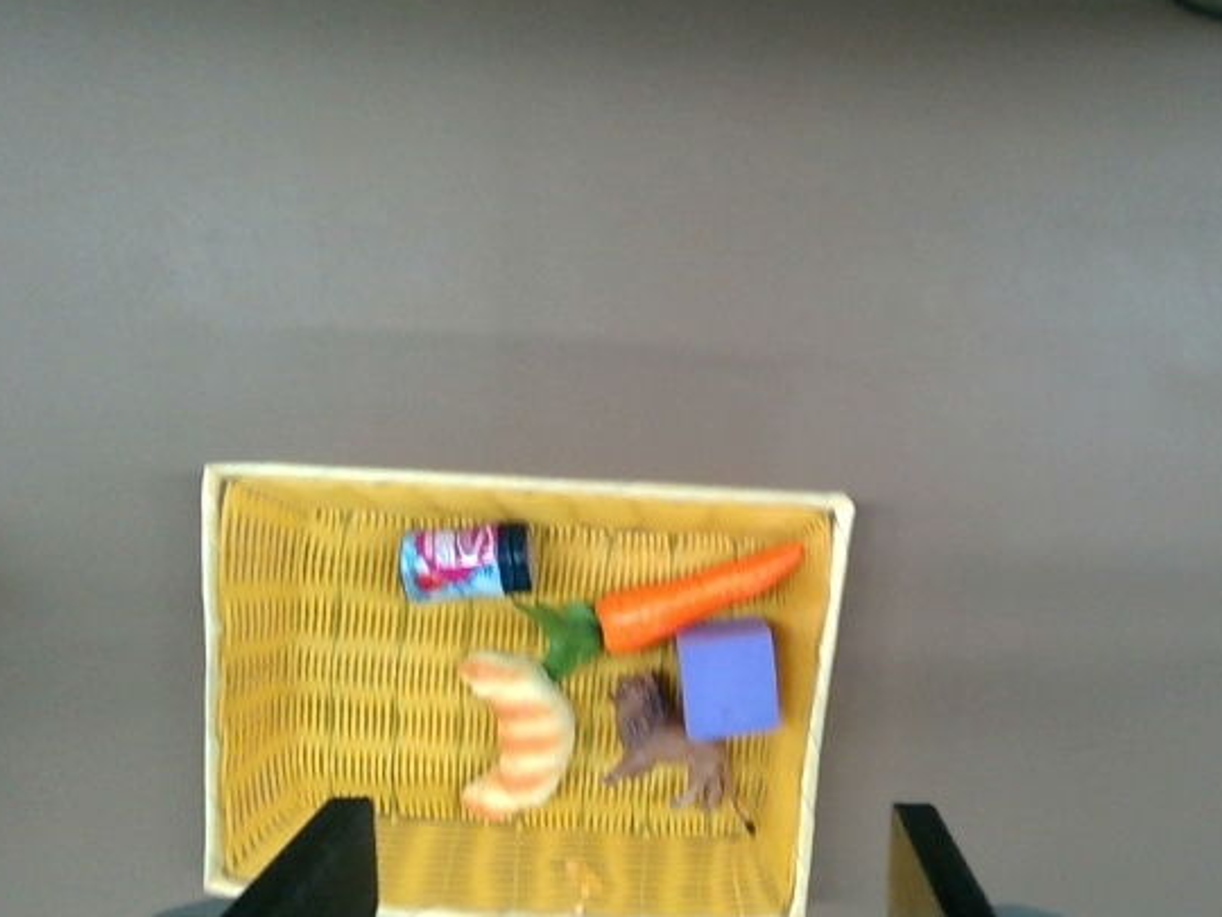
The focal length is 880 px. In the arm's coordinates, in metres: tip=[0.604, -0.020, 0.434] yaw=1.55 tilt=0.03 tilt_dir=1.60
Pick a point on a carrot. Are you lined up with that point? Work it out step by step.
Carrot: pixel (641, 614)
Spot straight below the gripper: (660, 524)
Error right in the image ≈ -0.014 m
Error up in the image ≈ -0.057 m
Image right, in the arm's axes = (cos(yaw), sin(yaw)) = (cos(1.55), sin(1.55)) = (0.021, 1.000)
Image up, in the arm's axes = (-sin(yaw), cos(yaw)) = (-1.000, 0.021)
Move = error right × image right + error up × image up = -0.014 × (0.021, 1.000) + (-0.057) × (-1.000, 0.021) = (0.057, -0.015) m
Target = tip + move = (0.604, -0.020) + (0.057, -0.015) = (0.661, -0.035) m
Length of the move = √(0.057² + (-0.015)²) = 0.059 m
Lined up (within 0.02 m)? 0.059 ≥ 0.02, so no
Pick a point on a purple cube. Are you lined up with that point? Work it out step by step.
Purple cube: pixel (727, 657)
Spot straight below the gripper: (660, 524)
Error right in the image ≈ 0.041 m
Error up in the image ≈ -0.081 m
Image right, in the arm's axes = (cos(yaw), sin(yaw)) = (cos(1.55), sin(1.55)) = (0.021, 1.000)
Image up, in the arm's axes = (-sin(yaw), cos(yaw)) = (-1.000, 0.021)
Move = error right × image right + error up × image up = 0.041 × (0.021, 1.000) + (-0.081) × (-1.000, 0.021) = (0.082, 0.039) m
Target = tip + move = (0.604, -0.020) + (0.082, 0.039) = (0.686, 0.019) m
Length of the move = √(0.082² + 0.039²) = 0.091 m
Lined up (within 0.02 m)? 0.091 ≥ 0.02, so no
